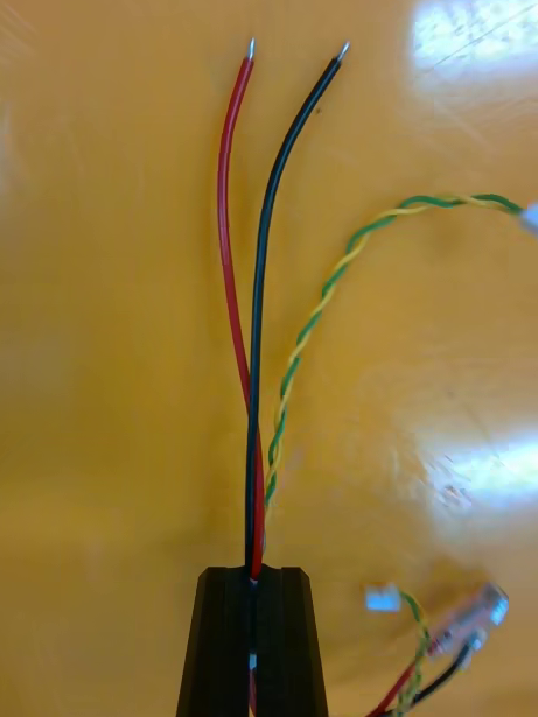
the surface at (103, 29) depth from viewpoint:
0.08 metres.
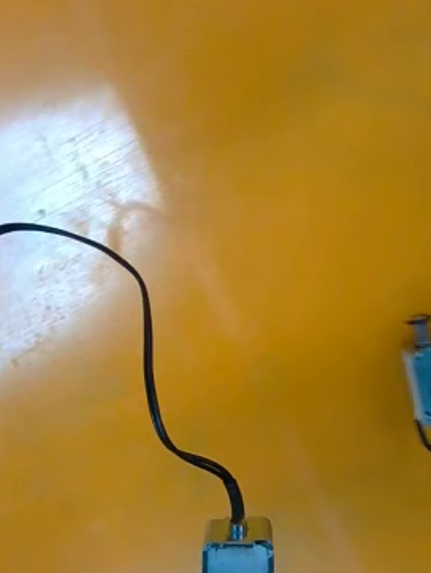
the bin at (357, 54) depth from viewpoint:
0.16 metres.
